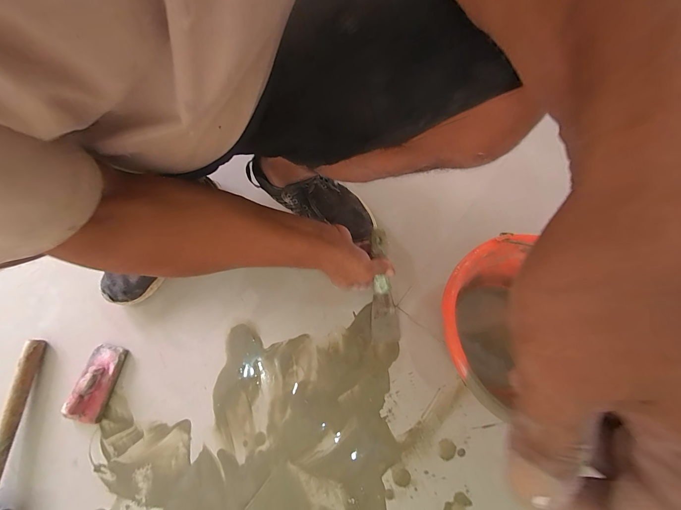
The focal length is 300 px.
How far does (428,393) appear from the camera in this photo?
490 mm

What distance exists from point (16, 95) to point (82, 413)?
0.541 meters

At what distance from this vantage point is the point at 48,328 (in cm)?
55.3

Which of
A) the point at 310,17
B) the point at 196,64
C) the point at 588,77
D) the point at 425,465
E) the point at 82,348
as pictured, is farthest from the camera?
the point at 82,348

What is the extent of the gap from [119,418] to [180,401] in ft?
0.331

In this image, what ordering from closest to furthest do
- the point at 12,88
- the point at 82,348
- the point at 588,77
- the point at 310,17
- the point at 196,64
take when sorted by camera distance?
1. the point at 588,77
2. the point at 12,88
3. the point at 196,64
4. the point at 310,17
5. the point at 82,348

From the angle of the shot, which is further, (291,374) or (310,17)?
(291,374)

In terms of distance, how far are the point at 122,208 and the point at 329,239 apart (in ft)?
0.748

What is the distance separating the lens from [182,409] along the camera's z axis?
50.4 centimetres

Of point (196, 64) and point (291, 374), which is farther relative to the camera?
point (291, 374)

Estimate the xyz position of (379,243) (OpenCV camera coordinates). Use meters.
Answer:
(0.063, -0.019, 0.481)

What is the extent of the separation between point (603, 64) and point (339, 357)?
49.1 cm

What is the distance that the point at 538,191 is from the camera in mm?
586

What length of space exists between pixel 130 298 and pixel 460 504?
63.4cm

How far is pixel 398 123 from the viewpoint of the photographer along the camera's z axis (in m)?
0.263

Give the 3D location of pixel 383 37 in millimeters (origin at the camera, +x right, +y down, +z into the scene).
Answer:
(36, -181, 250)

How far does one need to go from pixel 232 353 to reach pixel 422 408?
0.335 m

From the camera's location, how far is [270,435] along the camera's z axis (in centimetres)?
48.2

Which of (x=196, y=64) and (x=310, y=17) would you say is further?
(x=310, y=17)

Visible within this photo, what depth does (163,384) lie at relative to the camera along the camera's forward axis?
51.7 cm

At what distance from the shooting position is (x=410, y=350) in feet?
1.691

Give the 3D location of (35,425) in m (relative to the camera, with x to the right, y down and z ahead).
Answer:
(-0.511, 0.286, 0.502)

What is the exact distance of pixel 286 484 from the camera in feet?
1.511
